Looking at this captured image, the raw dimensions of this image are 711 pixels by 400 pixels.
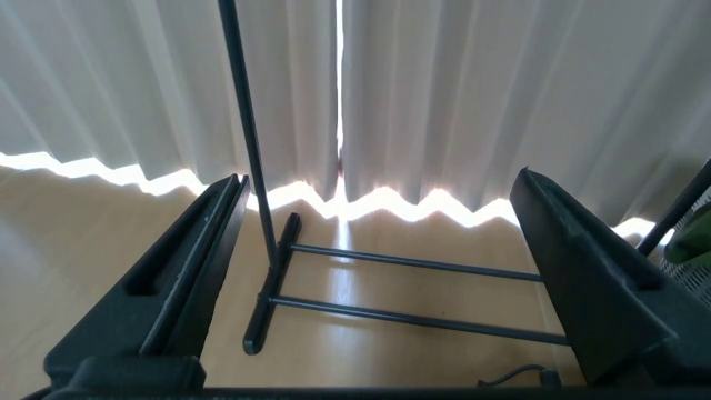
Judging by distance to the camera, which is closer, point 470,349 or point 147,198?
point 470,349

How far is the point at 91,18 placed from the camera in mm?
862

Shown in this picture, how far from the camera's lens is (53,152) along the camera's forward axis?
1137mm

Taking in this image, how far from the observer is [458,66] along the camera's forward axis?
2.644 feet

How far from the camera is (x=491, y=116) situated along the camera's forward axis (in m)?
0.855

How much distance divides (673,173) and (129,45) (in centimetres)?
138.2

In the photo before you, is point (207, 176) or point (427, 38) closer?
point (427, 38)

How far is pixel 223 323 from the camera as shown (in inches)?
32.37

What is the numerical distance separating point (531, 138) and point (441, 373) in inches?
22.83

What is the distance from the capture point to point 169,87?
1004 millimetres

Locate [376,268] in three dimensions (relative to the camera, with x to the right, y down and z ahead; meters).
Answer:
(0.069, 0.180, 0.950)

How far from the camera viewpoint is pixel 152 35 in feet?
2.962

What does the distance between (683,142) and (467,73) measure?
0.496 metres

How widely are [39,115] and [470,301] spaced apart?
4.407ft

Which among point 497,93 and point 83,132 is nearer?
point 497,93

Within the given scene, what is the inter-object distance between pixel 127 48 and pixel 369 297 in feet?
2.948

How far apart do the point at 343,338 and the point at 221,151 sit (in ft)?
2.240

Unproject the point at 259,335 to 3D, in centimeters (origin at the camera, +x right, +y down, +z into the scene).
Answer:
(-19.3, 28.8, 76.5)

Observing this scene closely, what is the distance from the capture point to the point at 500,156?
0.915m

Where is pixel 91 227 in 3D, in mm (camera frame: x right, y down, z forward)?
(-767, 80, 1063)

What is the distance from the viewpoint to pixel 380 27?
79.3cm
